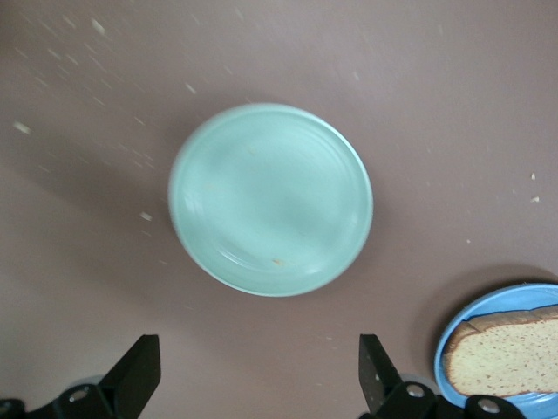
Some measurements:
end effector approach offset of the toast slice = 20.2cm.
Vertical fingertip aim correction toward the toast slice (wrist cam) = Down.
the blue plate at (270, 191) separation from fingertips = 20.4cm.
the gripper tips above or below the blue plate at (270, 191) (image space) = Below.
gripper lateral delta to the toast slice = Right 25.5cm.
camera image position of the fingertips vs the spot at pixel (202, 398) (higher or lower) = Higher.
